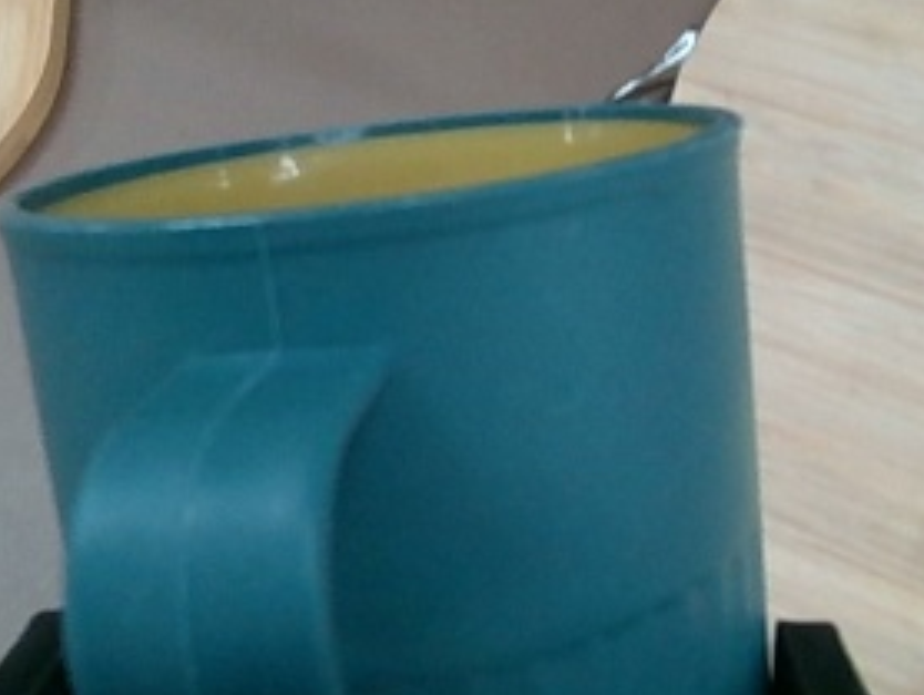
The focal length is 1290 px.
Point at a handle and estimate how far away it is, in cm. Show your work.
Location: (201, 653)
Endpoints: (74, 679), (340, 676)
Size in the image = √((340 − 74)² + (679 − 676)²) = 266 px
Physical size ≈ 2.1 cm
Distance from the camera = focal length × physical size / size in the image = 1290 × 2.1 / 266 = 10.2 cm
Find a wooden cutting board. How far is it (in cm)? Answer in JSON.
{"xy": [889, 41], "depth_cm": 35.3}
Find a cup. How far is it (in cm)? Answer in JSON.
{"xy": [393, 397], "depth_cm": 10.6}
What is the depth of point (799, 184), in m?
0.33
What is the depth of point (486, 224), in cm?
10.6
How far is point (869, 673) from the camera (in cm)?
26.3
